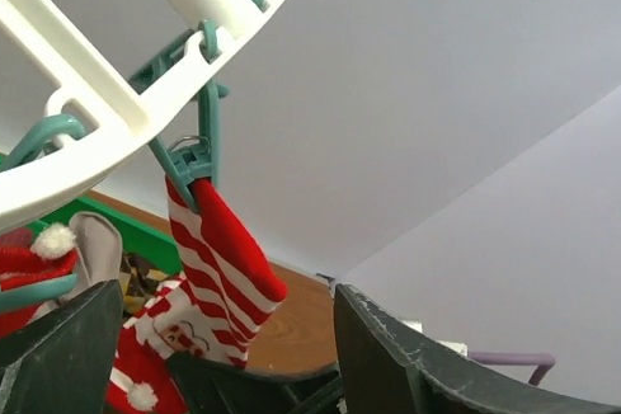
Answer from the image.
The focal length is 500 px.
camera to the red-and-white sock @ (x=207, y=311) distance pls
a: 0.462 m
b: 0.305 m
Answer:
b
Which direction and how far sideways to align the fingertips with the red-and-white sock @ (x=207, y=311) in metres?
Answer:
left by 0.019 m
